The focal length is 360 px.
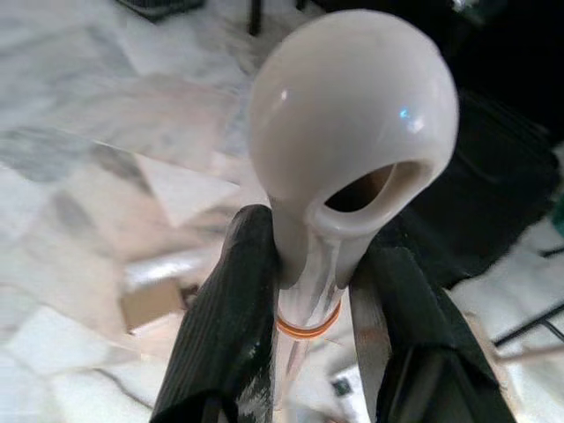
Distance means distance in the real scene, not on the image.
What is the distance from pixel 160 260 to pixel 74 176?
0.318 metres

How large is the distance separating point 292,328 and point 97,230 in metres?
0.848

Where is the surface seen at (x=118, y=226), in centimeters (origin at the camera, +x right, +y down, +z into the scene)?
(-39.4, 3.3, 84.7)

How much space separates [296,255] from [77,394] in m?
0.823

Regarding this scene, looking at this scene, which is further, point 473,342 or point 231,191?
point 231,191

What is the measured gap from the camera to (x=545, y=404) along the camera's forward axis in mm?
842

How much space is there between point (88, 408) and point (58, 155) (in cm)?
58.7

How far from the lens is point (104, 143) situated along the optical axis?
3.014ft

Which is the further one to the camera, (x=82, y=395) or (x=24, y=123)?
(x=24, y=123)

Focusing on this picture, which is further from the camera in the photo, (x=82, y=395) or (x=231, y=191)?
(x=231, y=191)

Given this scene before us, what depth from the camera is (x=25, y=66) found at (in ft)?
3.182

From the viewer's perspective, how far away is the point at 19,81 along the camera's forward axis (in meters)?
0.949

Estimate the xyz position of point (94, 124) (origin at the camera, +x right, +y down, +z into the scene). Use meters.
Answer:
(-0.498, -0.230, 0.934)

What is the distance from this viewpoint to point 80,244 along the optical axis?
82.3cm

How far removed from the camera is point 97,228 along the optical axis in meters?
0.839

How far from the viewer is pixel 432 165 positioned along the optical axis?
62mm

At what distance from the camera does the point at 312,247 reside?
0.223 ft
